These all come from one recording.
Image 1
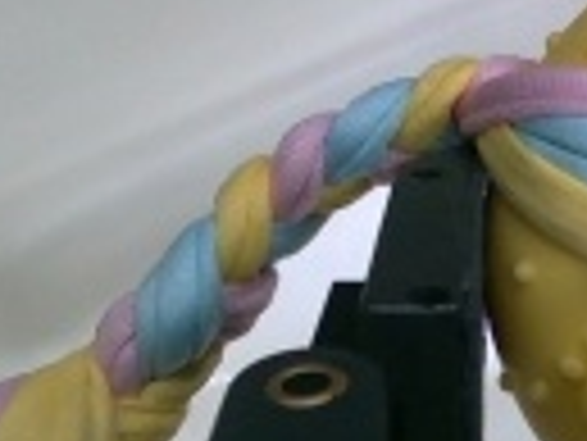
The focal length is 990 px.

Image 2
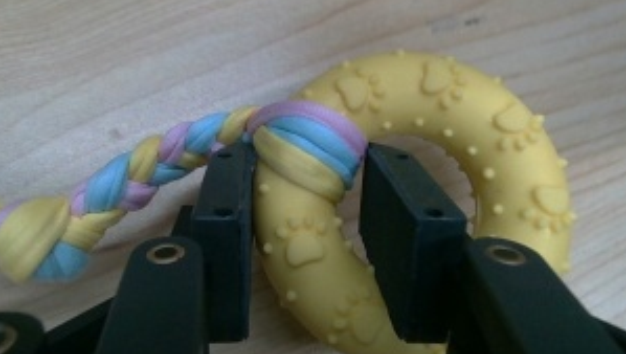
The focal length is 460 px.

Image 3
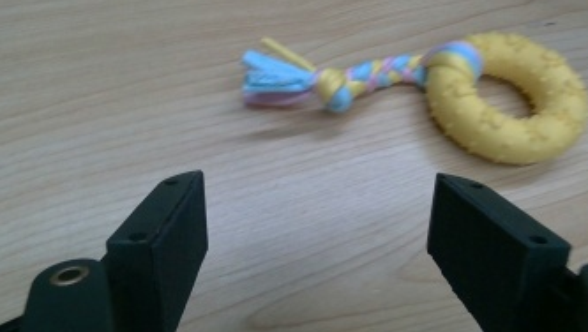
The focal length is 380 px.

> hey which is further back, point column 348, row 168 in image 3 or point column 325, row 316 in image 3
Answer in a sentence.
That's point column 348, row 168 in image 3.
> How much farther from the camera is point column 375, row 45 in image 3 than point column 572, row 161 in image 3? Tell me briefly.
About 3.5 cm further away.
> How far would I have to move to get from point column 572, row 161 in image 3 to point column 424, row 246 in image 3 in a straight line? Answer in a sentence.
The distance is about 8.5 cm.
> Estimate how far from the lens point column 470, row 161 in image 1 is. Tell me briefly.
Looks like 9.7 cm.
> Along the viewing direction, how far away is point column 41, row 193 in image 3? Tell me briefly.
About 15.7 cm from the camera.
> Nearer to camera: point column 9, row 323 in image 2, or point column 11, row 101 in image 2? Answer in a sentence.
Point column 9, row 323 in image 2 is closest.
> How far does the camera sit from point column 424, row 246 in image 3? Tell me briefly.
15.3 cm.
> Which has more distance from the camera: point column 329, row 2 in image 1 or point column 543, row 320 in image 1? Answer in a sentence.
It would be point column 329, row 2 in image 1.
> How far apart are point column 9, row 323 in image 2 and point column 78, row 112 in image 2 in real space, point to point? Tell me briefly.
approx 8.1 cm
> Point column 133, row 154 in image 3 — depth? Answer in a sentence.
It's roughly 16.9 cm from the lens.
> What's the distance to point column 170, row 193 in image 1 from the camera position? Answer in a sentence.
Point column 170, row 193 in image 1 sits about 29.9 cm away.
